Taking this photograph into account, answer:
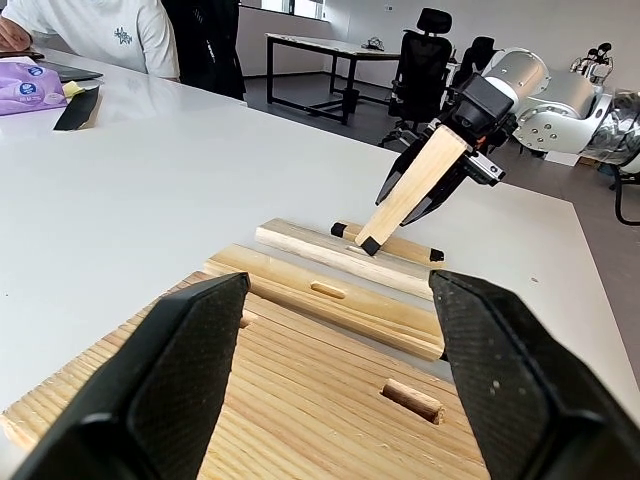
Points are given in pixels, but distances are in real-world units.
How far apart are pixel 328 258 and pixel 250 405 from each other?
17.5 cm

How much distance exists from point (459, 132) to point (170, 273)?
0.282 meters

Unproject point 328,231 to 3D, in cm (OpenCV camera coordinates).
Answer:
(-0.2, -3.4, 37.1)

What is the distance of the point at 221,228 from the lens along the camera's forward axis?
0.346m

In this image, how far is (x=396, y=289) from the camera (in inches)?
12.22

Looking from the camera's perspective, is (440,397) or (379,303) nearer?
(440,397)

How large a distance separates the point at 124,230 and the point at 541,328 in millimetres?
367

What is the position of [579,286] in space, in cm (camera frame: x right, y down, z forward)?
(29.3, 3.2, 35.7)

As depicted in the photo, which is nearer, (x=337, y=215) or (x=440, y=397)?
(x=440, y=397)

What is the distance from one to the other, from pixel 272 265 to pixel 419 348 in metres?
0.144

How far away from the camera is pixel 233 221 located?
0.360 m

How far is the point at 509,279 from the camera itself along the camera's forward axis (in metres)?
0.347

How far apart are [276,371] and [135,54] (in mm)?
1144

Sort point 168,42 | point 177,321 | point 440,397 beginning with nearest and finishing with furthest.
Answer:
point 177,321 → point 440,397 → point 168,42

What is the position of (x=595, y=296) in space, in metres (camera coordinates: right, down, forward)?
(0.302, 0.042, 0.345)

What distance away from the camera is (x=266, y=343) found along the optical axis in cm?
20.8

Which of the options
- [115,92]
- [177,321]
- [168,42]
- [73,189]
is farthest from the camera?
[168,42]

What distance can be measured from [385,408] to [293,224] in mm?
224

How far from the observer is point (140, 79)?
2.706 ft

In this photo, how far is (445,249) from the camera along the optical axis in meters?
0.376

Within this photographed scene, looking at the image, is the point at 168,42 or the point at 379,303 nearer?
the point at 379,303

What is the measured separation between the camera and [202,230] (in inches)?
13.31

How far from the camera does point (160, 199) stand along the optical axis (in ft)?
1.224
